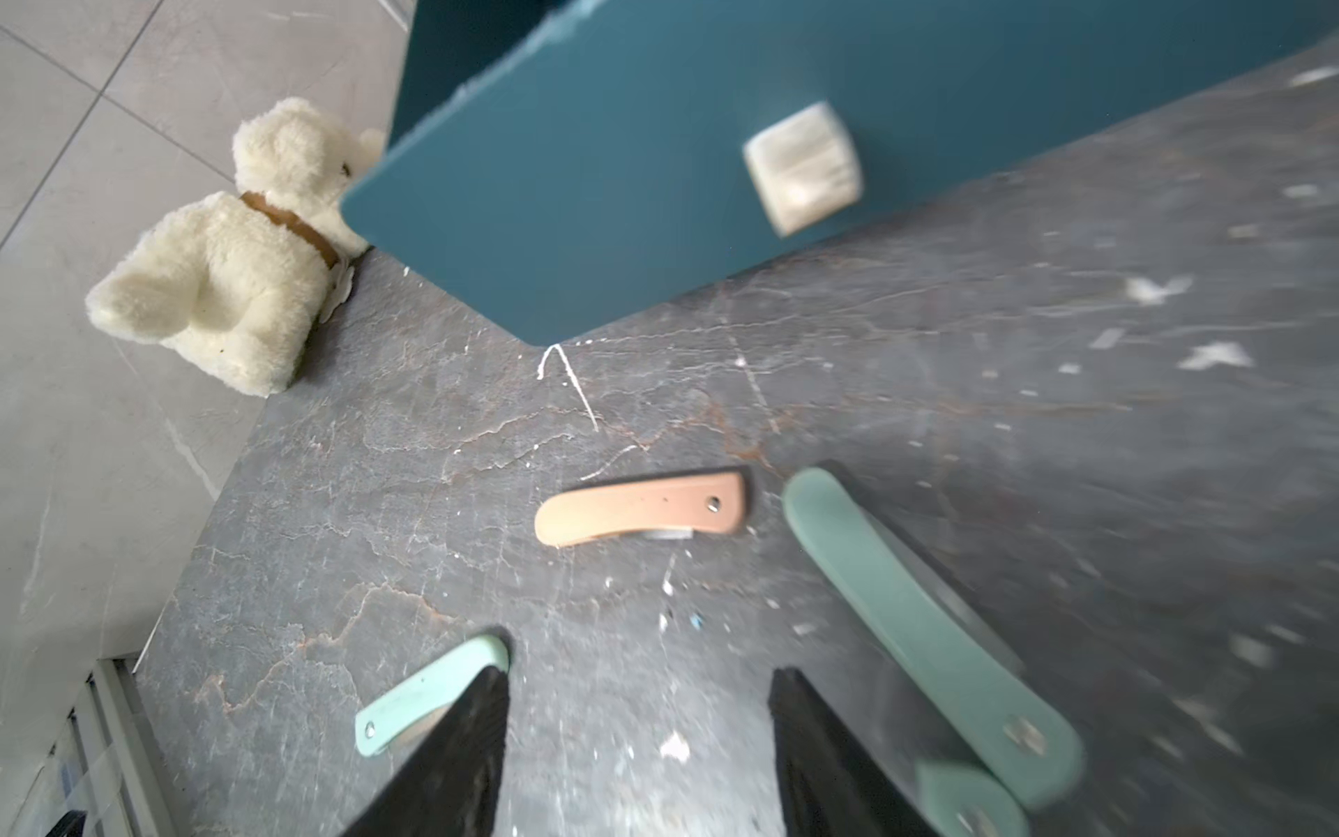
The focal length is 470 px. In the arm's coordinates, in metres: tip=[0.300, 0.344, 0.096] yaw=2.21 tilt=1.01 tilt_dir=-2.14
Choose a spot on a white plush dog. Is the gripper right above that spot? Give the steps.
White plush dog: pixel (220, 286)
Spot straight below the gripper: (766, 677)
Offset right in the image ~ -0.377 m
Offset up in the image ~ 0.244 m
Image right, in the arm's axes = (cos(yaw), sin(yaw)) = (cos(2.21), sin(2.21)) = (-0.597, 0.803)
Image up, in the arm's axes = (-sin(yaw), cos(yaw)) = (-0.803, -0.597)
Move = offset right * image right + offset up * image up = -0.377 * (-0.597, 0.803) + 0.244 * (-0.803, -0.597) = (0.029, -0.448) m
Target = tip + move = (0.300, 0.344) + (0.029, -0.448) = (0.329, -0.104) m
Length of the move = sqrt(0.029**2 + (-0.448)**2) = 0.449 m
Lined up (within 0.02 m)? 0.449 >= 0.02, so no
